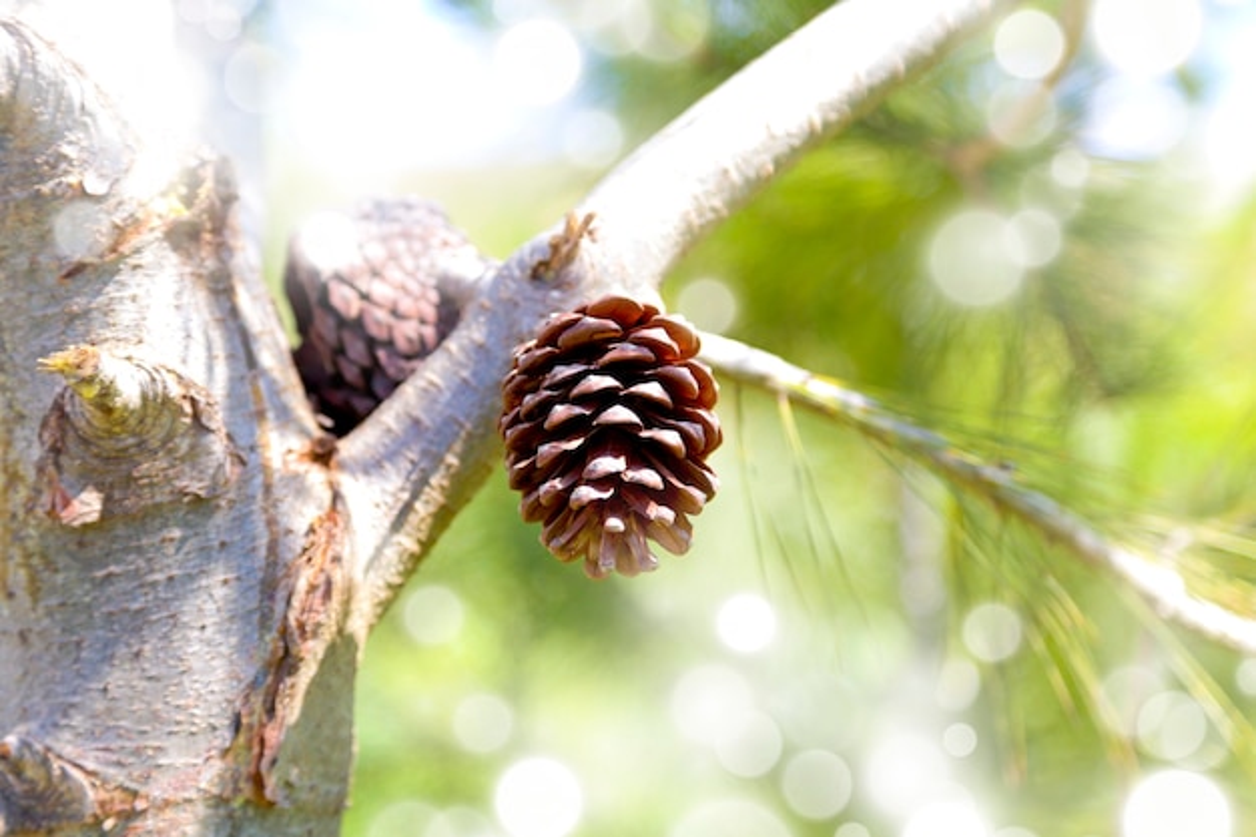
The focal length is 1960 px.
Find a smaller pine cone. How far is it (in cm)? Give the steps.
Location: (610, 434)
Endpoints: (608, 298), (614, 569)
Size in pixels = sqrt((614 - 608)**2 + (569 - 298)**2) = 271 px
Real size ~ 7.2 cm
Distance from the camera = focal length * real size / size in pixels = 1960 * 7.2 / 271 = 52.1 cm
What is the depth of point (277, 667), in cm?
55.8
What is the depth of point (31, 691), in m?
0.561
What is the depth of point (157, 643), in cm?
55.6
